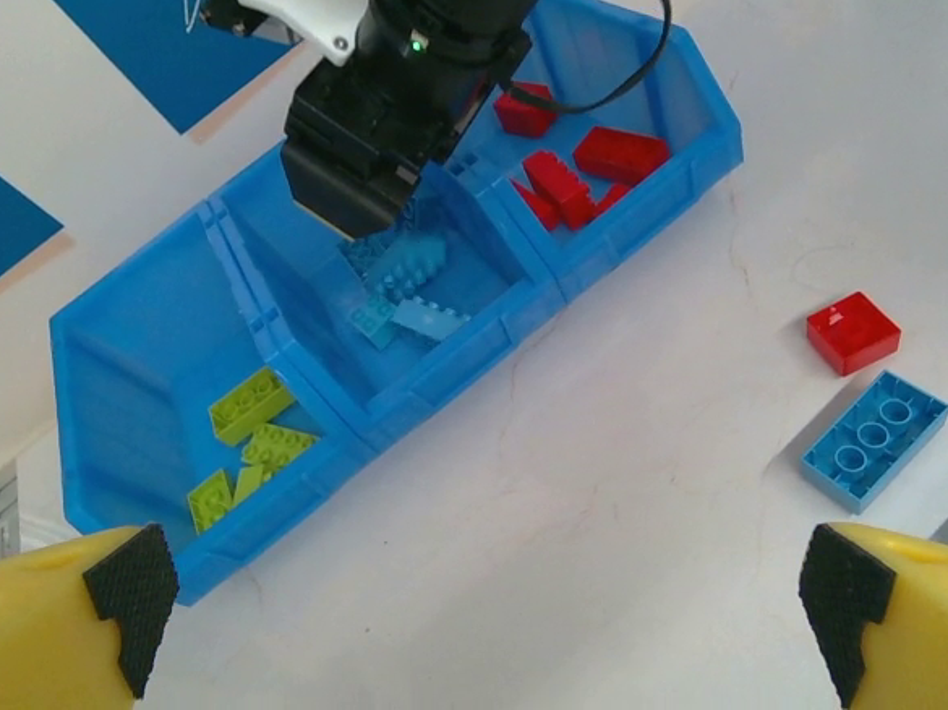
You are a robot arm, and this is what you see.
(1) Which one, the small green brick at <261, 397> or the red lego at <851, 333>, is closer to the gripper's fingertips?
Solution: The red lego.
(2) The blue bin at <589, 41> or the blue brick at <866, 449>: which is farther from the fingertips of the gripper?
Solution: The blue bin.
